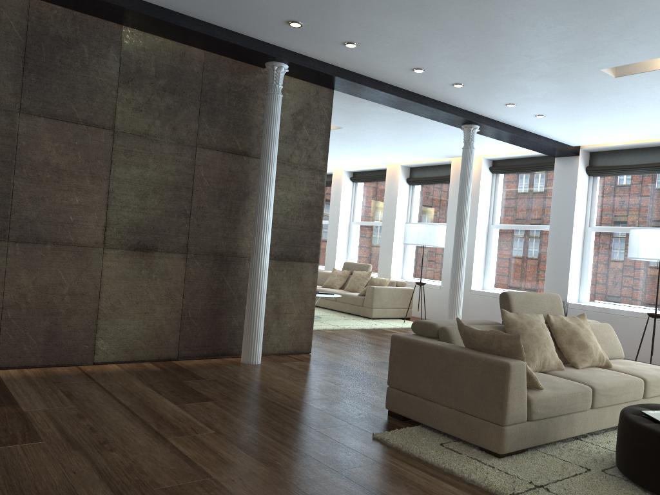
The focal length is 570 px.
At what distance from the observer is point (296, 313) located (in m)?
6.12

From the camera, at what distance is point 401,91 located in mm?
6307

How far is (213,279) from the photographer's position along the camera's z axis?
550 cm

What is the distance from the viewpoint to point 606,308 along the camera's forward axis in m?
8.13

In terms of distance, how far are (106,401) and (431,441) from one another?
217cm

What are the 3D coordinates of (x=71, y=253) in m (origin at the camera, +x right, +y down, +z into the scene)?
(-2.13, 0.05, 4.71)

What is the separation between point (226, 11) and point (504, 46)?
7.65 ft

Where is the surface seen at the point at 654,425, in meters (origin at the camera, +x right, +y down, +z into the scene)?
(1.77, 0.97, 3.11)

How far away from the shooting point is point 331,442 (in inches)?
135

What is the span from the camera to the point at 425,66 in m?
5.50

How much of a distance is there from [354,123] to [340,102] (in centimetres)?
110

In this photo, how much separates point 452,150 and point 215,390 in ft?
21.6

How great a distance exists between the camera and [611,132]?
24.4 feet

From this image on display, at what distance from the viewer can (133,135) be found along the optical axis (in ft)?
16.3

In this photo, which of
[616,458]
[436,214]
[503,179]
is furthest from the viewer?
[436,214]

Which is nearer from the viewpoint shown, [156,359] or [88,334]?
[88,334]

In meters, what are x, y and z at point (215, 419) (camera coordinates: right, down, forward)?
(-0.74, 1.11, 3.69)

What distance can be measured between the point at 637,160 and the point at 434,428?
6244mm

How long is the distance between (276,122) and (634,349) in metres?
5.80

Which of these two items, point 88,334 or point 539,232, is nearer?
point 88,334

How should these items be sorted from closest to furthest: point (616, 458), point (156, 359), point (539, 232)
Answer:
point (616, 458) < point (156, 359) < point (539, 232)

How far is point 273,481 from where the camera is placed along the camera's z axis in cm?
279

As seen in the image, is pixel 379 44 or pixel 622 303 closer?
pixel 379 44
